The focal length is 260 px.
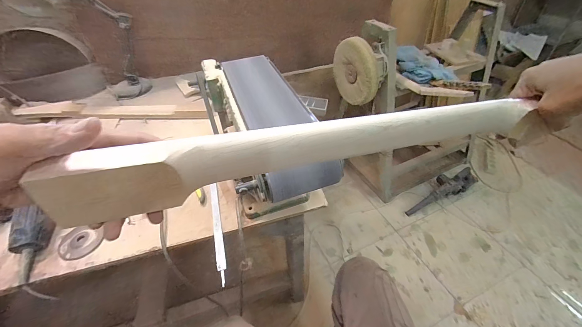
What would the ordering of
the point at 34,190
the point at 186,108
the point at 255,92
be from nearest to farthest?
the point at 34,190 → the point at 255,92 → the point at 186,108

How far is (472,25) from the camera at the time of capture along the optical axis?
1475 millimetres

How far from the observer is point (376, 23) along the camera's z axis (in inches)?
42.87

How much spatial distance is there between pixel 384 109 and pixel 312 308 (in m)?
0.917

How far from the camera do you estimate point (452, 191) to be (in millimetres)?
1402

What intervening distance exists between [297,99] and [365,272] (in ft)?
1.463

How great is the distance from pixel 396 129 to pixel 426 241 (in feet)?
3.983

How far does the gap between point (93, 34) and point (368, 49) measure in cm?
101.6

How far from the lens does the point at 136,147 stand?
0.750 ft

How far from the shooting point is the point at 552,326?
999 millimetres

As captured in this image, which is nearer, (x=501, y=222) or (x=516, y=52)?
(x=501, y=222)

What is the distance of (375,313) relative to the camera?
56.2 cm

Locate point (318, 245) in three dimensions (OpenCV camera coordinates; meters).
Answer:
(0.140, 0.412, 1.307)

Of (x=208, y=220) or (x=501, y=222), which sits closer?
(x=208, y=220)

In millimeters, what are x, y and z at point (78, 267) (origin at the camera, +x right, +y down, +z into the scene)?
(-430, 210, 528)

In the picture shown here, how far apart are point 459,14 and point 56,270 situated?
2217mm

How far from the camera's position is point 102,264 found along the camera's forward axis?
0.539 metres

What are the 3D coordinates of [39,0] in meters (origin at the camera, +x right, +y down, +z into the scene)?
(-0.746, -0.483, 0.773)

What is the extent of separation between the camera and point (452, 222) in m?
1.339

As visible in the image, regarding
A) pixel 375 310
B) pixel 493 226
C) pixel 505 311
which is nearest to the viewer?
pixel 375 310

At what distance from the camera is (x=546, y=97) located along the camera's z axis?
0.298 m

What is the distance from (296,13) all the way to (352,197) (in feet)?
3.235

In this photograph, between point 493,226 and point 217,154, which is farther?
point 493,226
